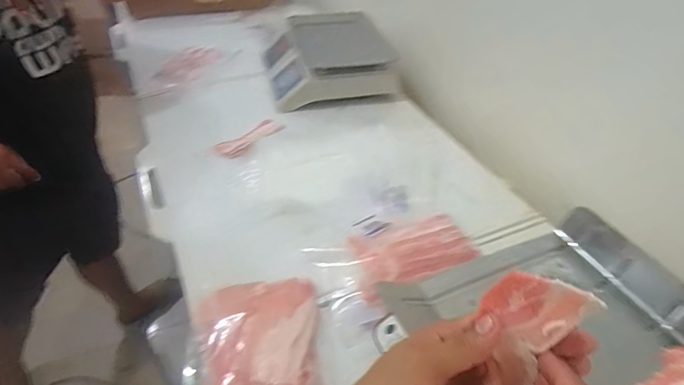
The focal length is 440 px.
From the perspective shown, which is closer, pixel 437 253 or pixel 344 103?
pixel 437 253

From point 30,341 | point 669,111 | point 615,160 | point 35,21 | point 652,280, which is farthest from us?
point 30,341

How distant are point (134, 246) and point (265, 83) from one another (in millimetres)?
889

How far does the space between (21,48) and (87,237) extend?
795 millimetres

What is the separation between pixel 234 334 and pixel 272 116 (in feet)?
1.968

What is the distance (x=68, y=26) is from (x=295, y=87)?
55.4 cm

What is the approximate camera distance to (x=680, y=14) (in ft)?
2.026

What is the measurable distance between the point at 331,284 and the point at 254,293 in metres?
0.120

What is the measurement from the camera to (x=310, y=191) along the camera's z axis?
0.884 meters

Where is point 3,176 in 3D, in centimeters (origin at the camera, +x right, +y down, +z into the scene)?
(-67.9, -3.3, 87.2)

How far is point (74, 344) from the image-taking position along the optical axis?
5.341 ft

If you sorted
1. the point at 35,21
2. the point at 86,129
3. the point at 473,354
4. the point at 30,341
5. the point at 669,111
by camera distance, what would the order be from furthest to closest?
1. the point at 30,341
2. the point at 86,129
3. the point at 35,21
4. the point at 669,111
5. the point at 473,354

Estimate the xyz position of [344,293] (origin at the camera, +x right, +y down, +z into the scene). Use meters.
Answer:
(0.004, 0.155, 0.676)

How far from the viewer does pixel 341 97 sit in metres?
1.120

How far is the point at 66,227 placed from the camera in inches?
60.50

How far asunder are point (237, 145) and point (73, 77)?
1.681 ft

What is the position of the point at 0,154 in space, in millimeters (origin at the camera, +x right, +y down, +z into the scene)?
(-680, -75, 864)

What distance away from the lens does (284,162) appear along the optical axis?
944mm

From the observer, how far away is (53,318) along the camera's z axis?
1.579 m

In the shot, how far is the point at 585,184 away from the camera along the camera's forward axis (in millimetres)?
788

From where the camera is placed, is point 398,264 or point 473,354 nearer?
point 473,354

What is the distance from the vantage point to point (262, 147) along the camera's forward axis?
97.1 cm

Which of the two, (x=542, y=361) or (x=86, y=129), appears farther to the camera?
(x=86, y=129)
